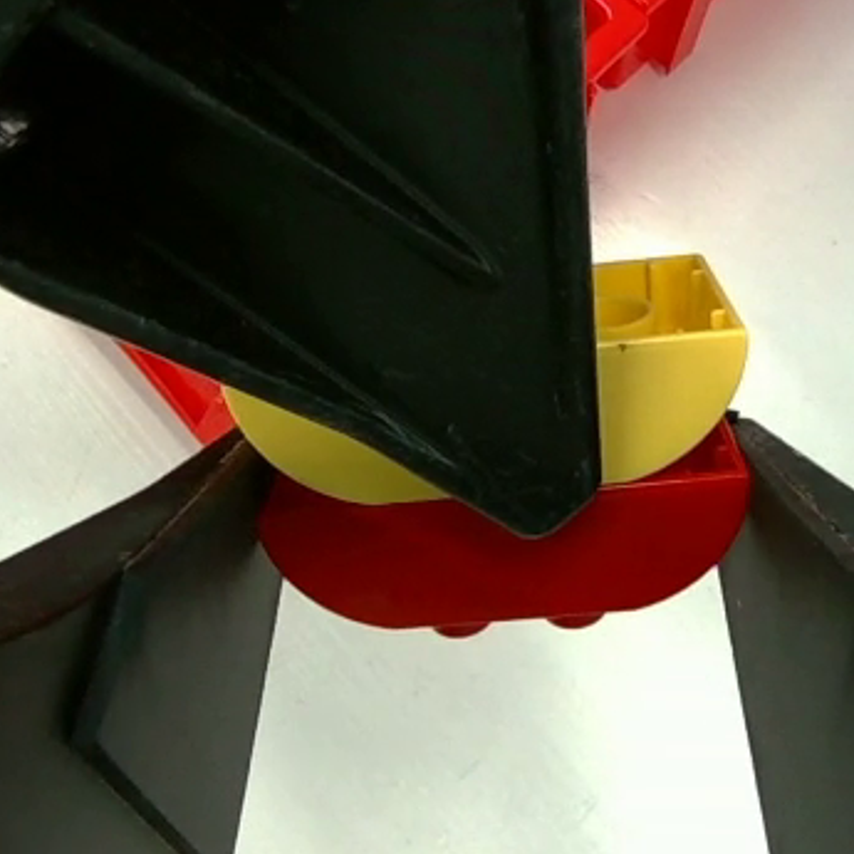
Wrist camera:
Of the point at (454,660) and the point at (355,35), the point at (454,660) is lower.
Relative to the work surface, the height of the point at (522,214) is 24.1 cm.
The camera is 32.5 cm above the work surface.
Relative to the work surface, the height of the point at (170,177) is 24.4 cm.
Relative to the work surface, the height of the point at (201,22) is 25.3 cm.
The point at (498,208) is 24.1 cm above the work surface.
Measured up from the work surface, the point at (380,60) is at 25.1 cm.
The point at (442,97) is 24.9 cm above the work surface.
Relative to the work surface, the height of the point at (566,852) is 0.0 cm.
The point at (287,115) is 24.9 cm above the work surface.
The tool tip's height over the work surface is 17.6 cm.
